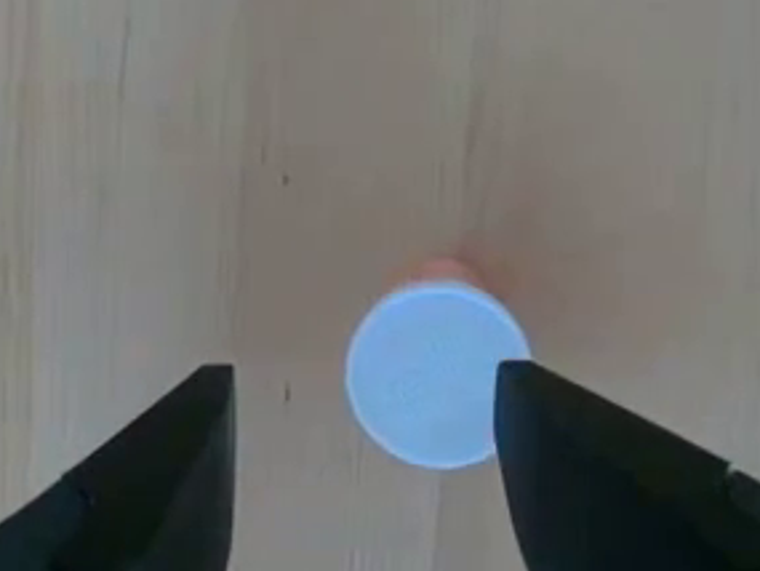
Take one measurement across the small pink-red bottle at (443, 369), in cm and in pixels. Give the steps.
True span ≈ 2.7 cm
Edge pixels: (372, 436), (507, 311)
Apparent span = √((507 - 372)² + (436 - 311)²) = 184 px
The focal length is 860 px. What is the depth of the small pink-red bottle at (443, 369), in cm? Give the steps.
Depth = focal length × true span / apparent span = 860 × 2.7 / 184 = 12.6 cm
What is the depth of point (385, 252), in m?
0.181
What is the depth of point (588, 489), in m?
0.081
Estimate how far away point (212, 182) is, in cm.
18.6
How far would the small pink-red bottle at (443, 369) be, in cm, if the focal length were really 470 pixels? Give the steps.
Depth = focal length × true span / apparent span = 470 × 2.7 / 184 = 6.9 cm
